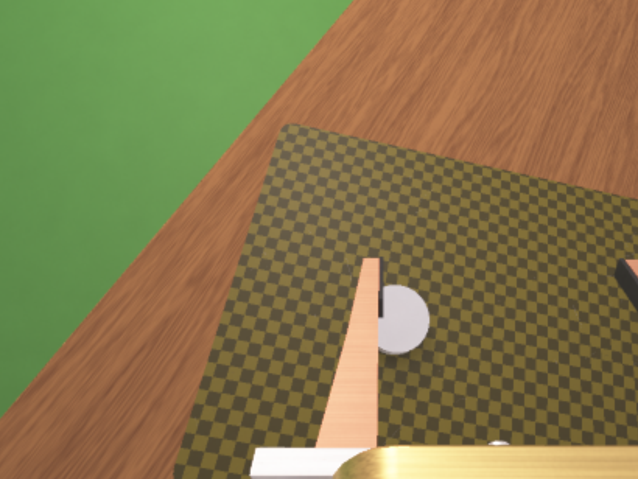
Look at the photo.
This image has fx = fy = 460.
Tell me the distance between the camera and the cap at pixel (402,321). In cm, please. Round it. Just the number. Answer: 40
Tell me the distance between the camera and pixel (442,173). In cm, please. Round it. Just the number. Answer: 47
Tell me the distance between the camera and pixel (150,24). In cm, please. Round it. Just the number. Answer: 138
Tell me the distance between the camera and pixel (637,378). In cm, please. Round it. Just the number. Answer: 40
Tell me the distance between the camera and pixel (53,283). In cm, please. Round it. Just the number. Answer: 111
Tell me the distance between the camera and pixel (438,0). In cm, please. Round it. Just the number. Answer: 56
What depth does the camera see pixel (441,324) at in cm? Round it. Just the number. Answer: 41
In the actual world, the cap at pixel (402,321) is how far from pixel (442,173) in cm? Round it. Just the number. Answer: 17
